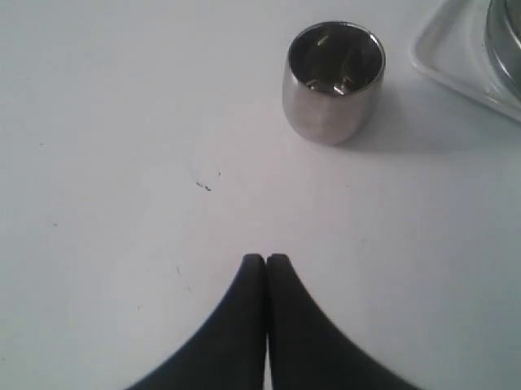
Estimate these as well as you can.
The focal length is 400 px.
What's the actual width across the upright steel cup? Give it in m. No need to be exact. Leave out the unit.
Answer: 0.07
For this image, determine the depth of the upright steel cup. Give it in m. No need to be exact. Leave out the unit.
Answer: 0.33
